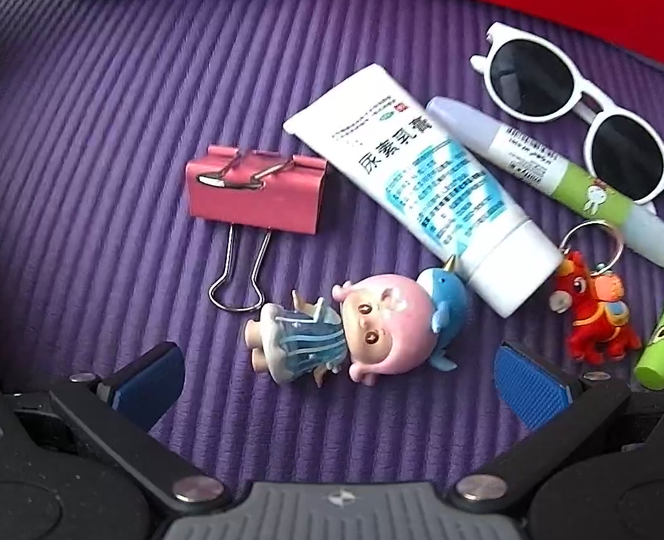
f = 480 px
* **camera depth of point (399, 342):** 15 centimeters
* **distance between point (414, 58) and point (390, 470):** 19 centimeters
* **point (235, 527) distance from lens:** 6 centimeters
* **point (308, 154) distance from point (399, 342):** 9 centimeters
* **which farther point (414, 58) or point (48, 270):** Point (414, 58)
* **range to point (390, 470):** 16 centimeters
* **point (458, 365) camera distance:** 18 centimeters
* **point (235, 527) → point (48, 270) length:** 17 centimeters
